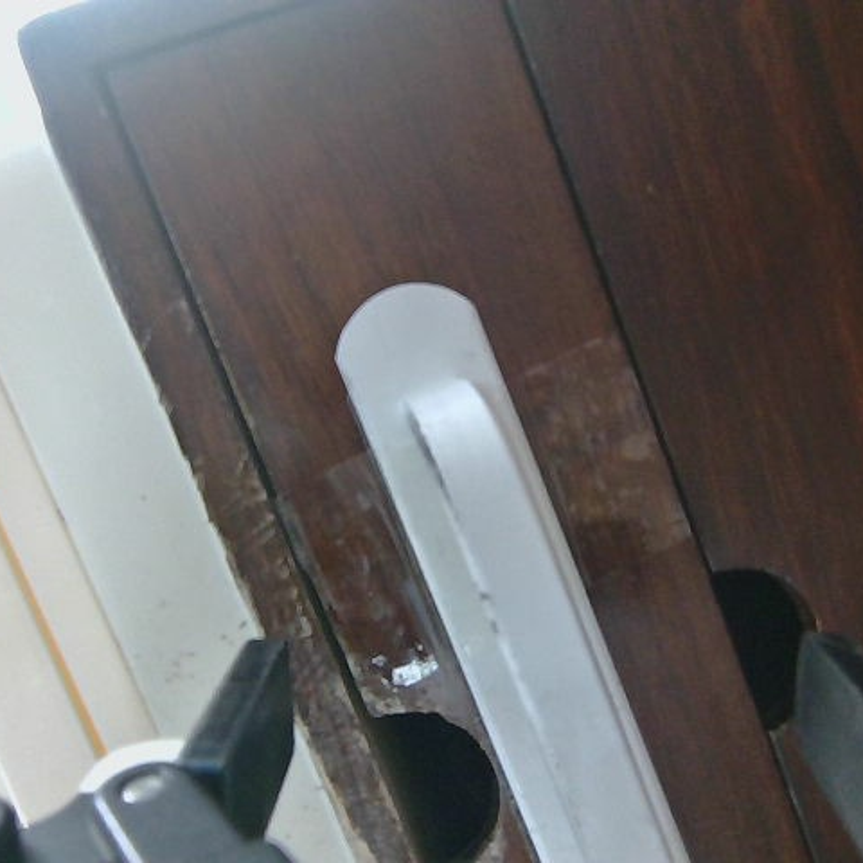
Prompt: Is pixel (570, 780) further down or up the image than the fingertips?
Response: In the image, pixel (570, 780) appears further down.

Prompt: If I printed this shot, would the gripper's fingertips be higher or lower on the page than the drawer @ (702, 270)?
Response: The gripper's fingertips are lower in the shot.

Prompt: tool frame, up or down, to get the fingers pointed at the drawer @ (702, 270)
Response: Move the gripper up.

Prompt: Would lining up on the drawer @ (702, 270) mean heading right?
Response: Yes.

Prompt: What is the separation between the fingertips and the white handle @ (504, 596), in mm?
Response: Looks like 22 mm.

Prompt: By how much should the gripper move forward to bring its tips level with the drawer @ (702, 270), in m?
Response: Still 0.036 m.

